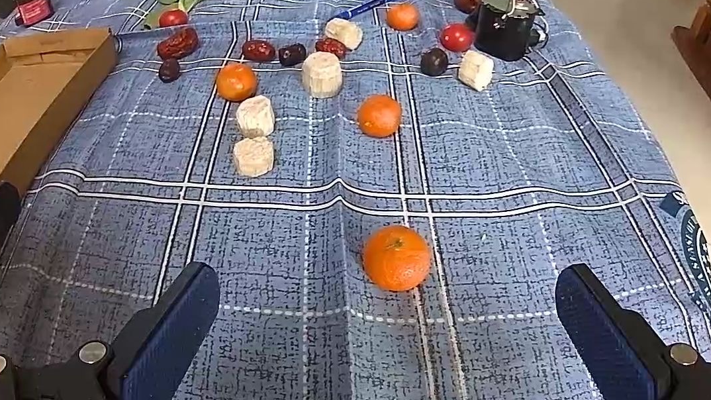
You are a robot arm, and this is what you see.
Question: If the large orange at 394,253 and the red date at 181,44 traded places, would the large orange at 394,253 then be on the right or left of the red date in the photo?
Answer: left

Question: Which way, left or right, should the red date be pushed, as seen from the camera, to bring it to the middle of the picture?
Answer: right

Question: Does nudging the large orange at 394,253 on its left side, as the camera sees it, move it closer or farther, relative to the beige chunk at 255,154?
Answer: farther

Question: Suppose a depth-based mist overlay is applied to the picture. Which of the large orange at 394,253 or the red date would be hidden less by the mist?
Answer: the large orange

